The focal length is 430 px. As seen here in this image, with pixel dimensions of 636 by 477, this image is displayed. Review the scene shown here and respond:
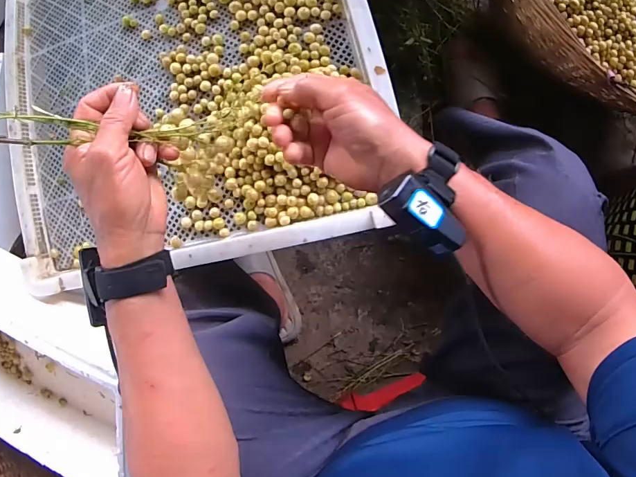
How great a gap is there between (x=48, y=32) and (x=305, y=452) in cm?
74.3

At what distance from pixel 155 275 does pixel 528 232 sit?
0.289 m

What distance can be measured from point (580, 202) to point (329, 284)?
587 millimetres

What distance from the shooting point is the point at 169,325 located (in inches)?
12.37

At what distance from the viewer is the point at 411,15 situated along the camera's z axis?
0.682m

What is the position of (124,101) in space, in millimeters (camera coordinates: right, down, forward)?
(-148, -103, 288)

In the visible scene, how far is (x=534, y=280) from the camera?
1.016ft

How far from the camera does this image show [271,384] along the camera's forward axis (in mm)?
446

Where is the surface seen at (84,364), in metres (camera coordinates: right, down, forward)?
(-0.296, 0.167, 0.469)

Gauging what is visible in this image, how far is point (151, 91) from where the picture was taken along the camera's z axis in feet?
1.833

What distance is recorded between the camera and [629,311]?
0.274 meters

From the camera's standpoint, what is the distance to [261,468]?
401 millimetres

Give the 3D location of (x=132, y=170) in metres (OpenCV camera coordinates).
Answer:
(-0.132, -0.047, 0.279)

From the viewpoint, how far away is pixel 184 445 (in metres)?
0.306

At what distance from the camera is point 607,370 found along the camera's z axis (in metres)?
0.251

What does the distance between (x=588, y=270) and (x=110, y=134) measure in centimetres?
38.3

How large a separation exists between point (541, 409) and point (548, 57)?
542 millimetres
